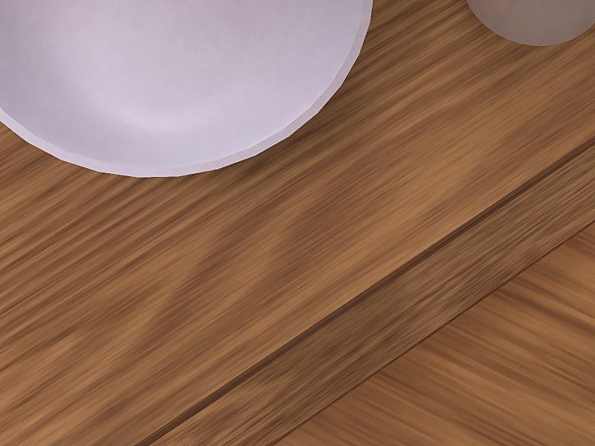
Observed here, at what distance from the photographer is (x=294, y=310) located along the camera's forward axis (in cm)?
34.4

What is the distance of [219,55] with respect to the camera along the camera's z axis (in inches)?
14.48

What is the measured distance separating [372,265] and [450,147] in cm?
5.2

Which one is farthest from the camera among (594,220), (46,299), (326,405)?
(594,220)

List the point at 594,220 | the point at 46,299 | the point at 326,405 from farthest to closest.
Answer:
the point at 594,220
the point at 326,405
the point at 46,299

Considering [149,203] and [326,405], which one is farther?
[326,405]

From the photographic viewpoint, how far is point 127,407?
13.08 inches

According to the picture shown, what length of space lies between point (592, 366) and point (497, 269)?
0.09m

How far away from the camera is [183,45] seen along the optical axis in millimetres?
369

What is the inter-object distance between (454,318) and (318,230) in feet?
1.01

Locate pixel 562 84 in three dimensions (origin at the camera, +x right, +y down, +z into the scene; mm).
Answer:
(96, -50, 373)

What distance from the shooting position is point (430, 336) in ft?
2.12

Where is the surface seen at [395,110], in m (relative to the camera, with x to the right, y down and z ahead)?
(0.035, -0.040, 0.368)

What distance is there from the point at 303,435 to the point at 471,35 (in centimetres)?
32.3

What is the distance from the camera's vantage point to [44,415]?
1.085 ft

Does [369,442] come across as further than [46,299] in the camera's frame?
Yes

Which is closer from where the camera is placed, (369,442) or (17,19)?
(17,19)

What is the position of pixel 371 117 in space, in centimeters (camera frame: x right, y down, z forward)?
(2.6, -3.8, 36.6)

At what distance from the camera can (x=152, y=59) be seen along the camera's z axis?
367 mm

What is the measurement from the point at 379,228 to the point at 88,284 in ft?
0.33

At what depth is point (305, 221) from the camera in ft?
1.16

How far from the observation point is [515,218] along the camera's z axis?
65.5 cm

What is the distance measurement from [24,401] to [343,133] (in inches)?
5.54
